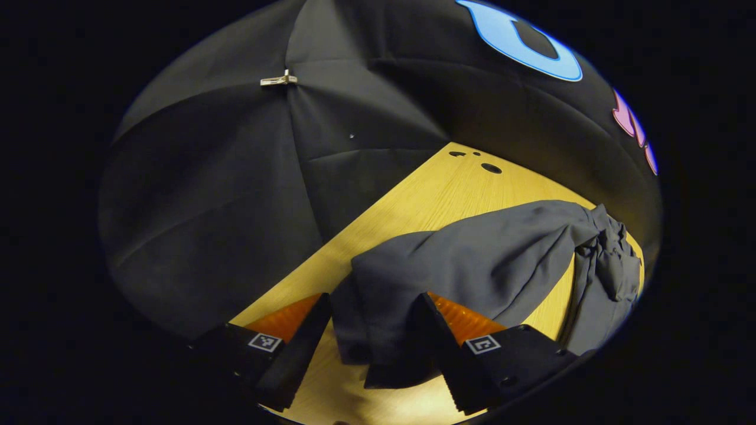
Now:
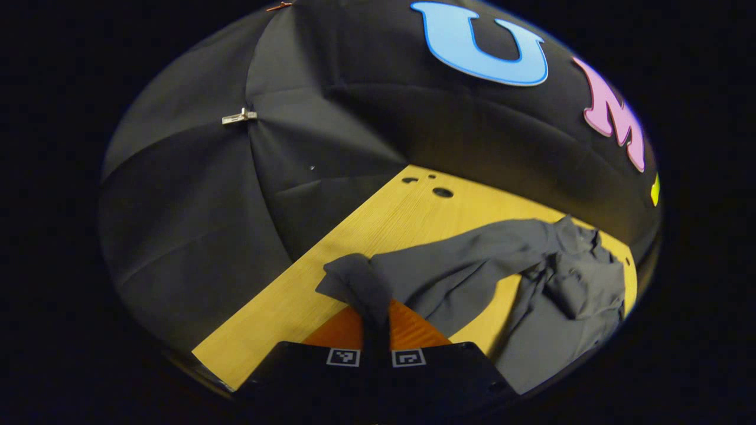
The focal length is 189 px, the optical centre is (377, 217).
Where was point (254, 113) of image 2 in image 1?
[294, 78]
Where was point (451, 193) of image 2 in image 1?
[499, 170]
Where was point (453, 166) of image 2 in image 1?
[495, 147]
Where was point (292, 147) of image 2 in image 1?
[333, 114]
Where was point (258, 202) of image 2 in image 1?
[291, 170]
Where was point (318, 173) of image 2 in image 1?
[357, 143]
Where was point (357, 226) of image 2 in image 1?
[415, 192]
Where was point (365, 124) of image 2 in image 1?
[412, 98]
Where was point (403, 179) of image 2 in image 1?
[450, 153]
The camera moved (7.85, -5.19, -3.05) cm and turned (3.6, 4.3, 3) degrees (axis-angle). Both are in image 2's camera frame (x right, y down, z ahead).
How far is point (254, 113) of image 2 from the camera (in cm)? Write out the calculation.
Same point in image 1: (294, 78)
Lens distortion: too large to triangulate
Estimated depth: about 35.9 cm
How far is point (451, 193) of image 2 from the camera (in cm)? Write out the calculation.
Same point in image 1: (499, 170)
Lens distortion: too large to triangulate
Estimated depth: about 46.2 cm
